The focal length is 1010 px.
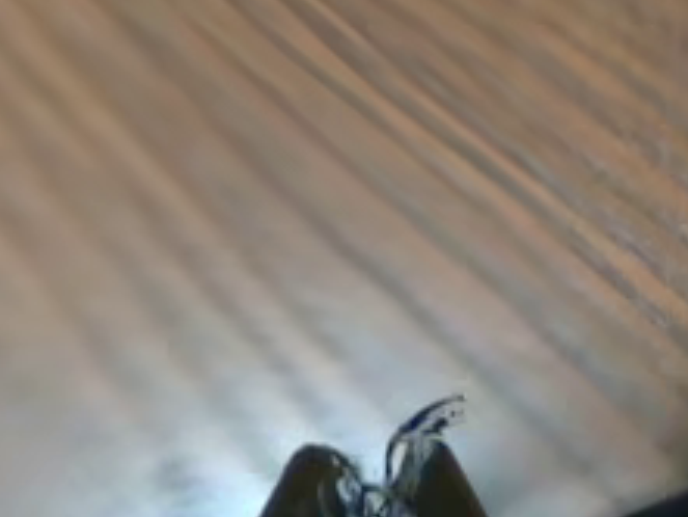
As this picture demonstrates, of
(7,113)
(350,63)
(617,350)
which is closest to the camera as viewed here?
(617,350)

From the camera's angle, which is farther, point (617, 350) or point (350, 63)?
point (350, 63)

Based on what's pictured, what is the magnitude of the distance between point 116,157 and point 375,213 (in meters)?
0.057

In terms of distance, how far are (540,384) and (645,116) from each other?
0.047m

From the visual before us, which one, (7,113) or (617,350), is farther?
(7,113)

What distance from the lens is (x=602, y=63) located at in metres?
0.165

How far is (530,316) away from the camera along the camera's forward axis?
0.552ft

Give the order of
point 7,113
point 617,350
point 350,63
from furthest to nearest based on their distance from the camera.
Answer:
point 7,113
point 350,63
point 617,350

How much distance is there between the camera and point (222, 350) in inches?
7.53

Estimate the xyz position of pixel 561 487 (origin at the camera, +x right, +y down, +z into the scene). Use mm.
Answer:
(35, 37, 165)

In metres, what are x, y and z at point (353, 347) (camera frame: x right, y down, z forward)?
(0.002, 0.015, 0.181)

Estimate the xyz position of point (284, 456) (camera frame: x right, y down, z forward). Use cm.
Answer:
(-1.1, 3.5, 18.5)

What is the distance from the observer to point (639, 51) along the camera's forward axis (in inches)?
6.39

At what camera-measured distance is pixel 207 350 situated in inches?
7.58

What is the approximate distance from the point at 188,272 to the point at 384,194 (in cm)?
4.2

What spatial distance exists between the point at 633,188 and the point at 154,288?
92 mm

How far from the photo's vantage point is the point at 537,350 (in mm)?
168

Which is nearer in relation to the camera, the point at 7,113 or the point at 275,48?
the point at 275,48

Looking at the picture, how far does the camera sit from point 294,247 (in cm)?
18.6

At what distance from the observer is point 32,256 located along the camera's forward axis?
21.0 cm

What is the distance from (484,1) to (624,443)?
0.077 m

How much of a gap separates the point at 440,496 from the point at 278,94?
115 mm

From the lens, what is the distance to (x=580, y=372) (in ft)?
0.540
